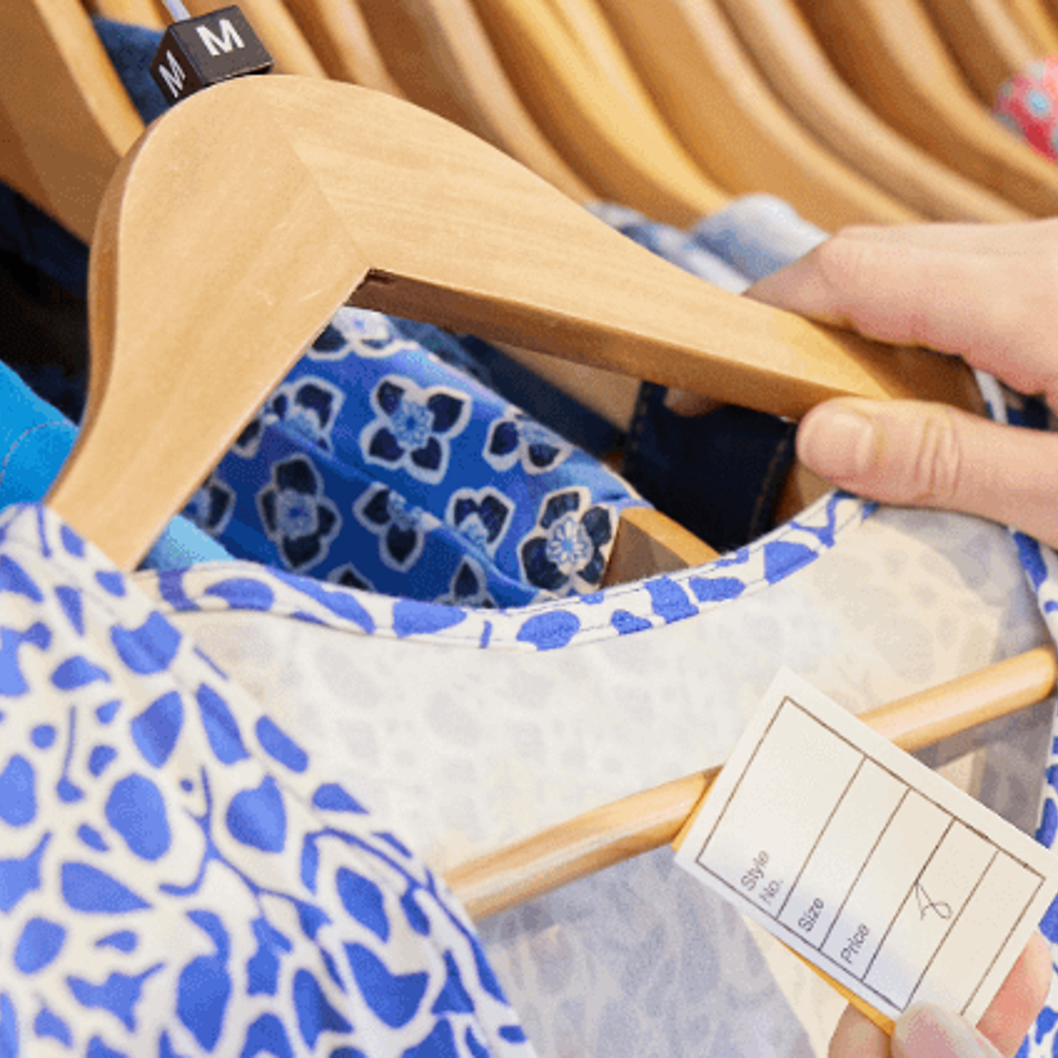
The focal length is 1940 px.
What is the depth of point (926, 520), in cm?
56.8
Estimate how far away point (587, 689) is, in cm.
49.6
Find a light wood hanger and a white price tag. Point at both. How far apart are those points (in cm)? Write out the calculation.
Light wood hanger: at (400, 278), depth ~ 48.1 cm
White price tag: at (867, 859), depth ~ 47.9 cm
Offset in the image plane ~ 18.5 cm
Depth offset = 48.1 - 47.9 = 0.2 cm
Straight-line distance = sqrt(offset in the image plane**2 + depth offset**2) = sqrt(18.5**2 + 0.2**2) = 18.5 cm
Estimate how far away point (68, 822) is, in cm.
40.4
